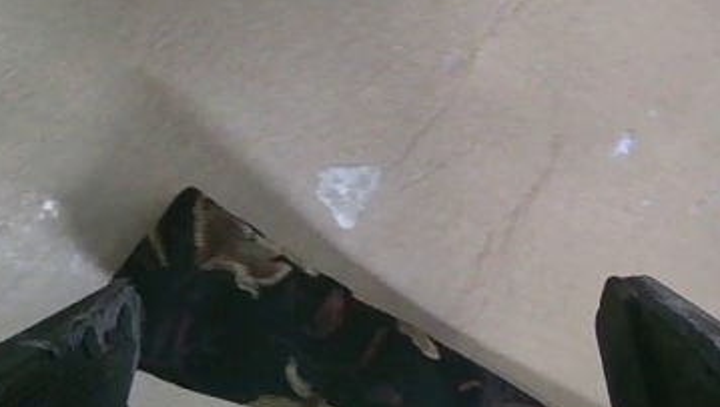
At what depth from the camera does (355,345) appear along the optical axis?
0.223m

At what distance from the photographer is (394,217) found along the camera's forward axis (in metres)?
0.225

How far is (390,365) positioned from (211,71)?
0.297 feet

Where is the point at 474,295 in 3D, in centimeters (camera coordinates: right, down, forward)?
(3.3, 2.6, 24.5)

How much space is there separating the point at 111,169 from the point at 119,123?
0.011 metres

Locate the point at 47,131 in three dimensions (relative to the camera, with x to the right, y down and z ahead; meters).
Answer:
(-0.065, -0.015, 0.186)

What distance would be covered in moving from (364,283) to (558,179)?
62 mm

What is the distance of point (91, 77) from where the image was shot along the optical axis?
0.185 meters

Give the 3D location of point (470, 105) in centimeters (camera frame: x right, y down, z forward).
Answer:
(2.9, -2.6, 22.1)

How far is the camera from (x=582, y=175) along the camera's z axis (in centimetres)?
24.3

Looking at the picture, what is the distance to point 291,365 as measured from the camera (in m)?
0.216

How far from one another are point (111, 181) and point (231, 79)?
0.035 meters

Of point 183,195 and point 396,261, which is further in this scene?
point 396,261

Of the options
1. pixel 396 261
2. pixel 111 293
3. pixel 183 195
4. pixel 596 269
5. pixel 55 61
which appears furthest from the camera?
pixel 596 269

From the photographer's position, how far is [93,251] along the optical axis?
0.655ft

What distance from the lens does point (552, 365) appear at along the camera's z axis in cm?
26.6

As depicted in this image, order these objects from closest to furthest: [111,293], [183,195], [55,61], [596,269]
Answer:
[111,293] → [55,61] → [183,195] → [596,269]

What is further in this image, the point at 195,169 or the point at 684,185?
the point at 684,185

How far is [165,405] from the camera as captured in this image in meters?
0.221

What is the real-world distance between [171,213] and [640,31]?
13.4 cm

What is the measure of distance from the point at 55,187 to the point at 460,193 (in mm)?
100

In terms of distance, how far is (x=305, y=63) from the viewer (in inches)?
7.90
